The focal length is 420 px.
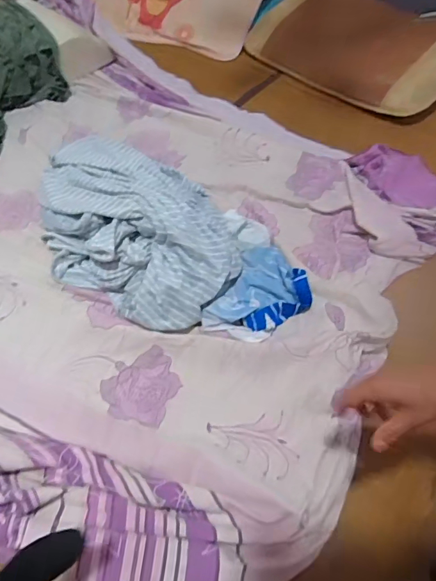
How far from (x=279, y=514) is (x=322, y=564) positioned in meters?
0.164

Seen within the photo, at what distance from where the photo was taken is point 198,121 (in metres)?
1.218

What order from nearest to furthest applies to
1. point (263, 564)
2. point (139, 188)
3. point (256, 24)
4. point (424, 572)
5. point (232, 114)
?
point (263, 564) < point (424, 572) < point (139, 188) < point (232, 114) < point (256, 24)

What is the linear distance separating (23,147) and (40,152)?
5.6cm

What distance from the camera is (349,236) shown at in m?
1.042

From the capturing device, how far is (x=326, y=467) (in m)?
0.681

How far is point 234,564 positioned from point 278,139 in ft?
3.292

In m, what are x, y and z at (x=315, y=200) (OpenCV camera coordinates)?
(0.225, -0.218, 1.086)

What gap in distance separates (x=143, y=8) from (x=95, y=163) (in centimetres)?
89.5

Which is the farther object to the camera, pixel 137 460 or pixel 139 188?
pixel 139 188

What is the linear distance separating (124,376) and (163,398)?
83 mm

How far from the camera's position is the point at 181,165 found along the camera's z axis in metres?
1.141

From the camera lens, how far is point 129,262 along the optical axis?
2.607 feet

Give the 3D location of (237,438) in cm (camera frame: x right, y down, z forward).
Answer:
(2.6, 24.5, 71.3)

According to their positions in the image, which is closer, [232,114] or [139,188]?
[139,188]

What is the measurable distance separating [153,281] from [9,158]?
0.641 m

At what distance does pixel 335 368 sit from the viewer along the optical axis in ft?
2.508

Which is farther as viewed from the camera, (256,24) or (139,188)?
(256,24)

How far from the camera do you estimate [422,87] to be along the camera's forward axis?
1.338 metres

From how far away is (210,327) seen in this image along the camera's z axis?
0.825 metres

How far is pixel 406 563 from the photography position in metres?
0.700

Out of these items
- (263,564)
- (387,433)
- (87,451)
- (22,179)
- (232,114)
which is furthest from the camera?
(232,114)

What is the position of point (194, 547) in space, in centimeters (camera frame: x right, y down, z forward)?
(-3.5, 35.0, 57.5)
